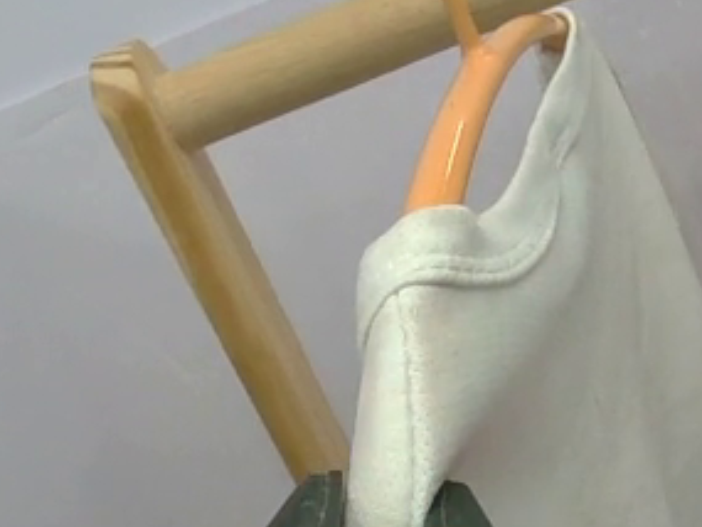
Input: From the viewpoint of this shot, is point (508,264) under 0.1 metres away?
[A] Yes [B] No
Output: B
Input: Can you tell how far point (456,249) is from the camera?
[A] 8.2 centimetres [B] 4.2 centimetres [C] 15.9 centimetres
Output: C
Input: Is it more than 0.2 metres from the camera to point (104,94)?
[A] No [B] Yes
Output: B
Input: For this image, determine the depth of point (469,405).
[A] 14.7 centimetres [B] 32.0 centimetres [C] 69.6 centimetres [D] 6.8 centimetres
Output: A
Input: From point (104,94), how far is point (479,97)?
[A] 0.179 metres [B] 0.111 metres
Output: A
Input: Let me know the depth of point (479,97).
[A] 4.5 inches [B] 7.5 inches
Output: B
